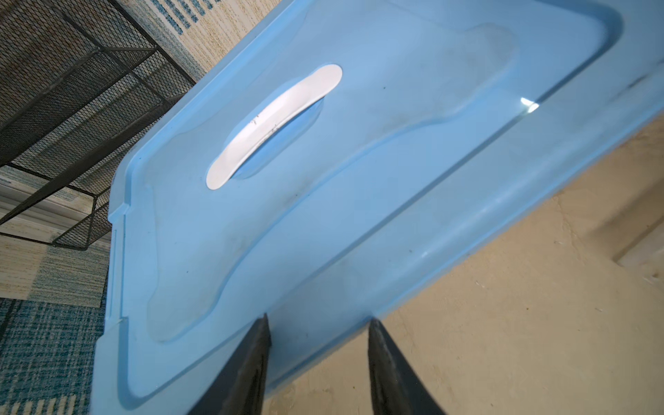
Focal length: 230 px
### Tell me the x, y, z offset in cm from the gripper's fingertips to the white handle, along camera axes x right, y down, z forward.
(-0.3, -12.4, 6.9)

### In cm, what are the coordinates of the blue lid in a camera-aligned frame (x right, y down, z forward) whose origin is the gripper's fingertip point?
(7.5, -9.5, 1.2)

